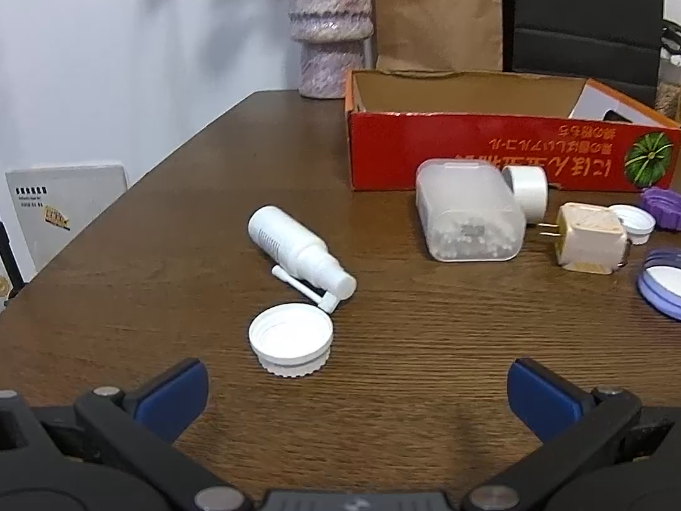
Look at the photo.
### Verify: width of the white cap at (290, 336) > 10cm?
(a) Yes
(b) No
b

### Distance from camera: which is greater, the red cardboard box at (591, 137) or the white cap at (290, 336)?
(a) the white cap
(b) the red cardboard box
b

